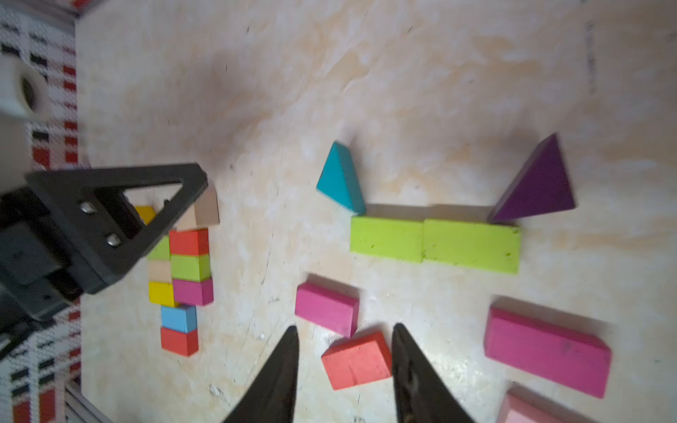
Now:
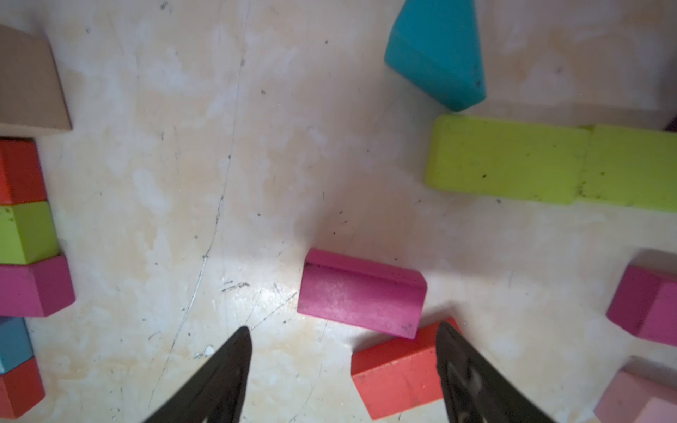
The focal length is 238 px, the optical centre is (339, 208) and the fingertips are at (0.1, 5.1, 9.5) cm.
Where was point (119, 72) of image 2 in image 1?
[235, 200]
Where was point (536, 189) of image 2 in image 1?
[399, 253]
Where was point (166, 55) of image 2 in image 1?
[251, 192]
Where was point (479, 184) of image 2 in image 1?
[371, 250]
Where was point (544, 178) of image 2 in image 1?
[402, 248]
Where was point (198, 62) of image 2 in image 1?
[262, 194]
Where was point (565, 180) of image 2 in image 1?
[413, 249]
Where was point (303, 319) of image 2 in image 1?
[303, 323]
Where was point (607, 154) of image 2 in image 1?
[434, 235]
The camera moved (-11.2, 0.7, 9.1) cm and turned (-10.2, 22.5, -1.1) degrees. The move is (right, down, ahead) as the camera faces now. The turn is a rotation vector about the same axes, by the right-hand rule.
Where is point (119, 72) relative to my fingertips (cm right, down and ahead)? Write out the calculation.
Same point in image 1: (235, 200)
Lens distortion: small, but non-square pixels can throw off triangulation
Depth ~ 11.9 cm
Right of the camera ~ -11.1 cm
Down from the camera ~ -6.3 cm
From the fingertips = (right, down, depth) - fingertips = (-11.1, -6.3, 11.9) - (0.1, 5.1, 9.5) = (-11.2, -11.4, 2.4) cm
Between the fingers? no
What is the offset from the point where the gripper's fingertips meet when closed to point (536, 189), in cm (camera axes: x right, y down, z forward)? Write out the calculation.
Same point in image 1: (399, 253)
Lens distortion: small
With the camera's turn undone = (399, 253) rotated by (10.2, -22.5, 1.1) degrees = (303, 209)
Parallax in x = 303 - 536 = -233 px
Pixels from centre = 303 - 339 = -36 px
Depth = (focal length * move right - pixels from centre * move ahead) / parallax = (238 * (-11.2) - (-36) * 9.1) / (-233) = (-2665.6 - (-327.6)) / (-233) = -2338 / (-233) = 10.0 cm
Right of the camera = (x - centre x) * depth / focal length = (536 - 339) * 10.0 / 238 = 8.3 cm
Down from the camera = (y - centre y) * depth / focal length = (189 - 208) * 10.0 / 238 = -0.8 cm
From the fingertips = (right, down, depth) - fingertips = (8.3, -0.8, 10.0) - (0.1, 5.1, 9.5) = (8.2, -5.9, 0.5) cm
Between the fingers? no
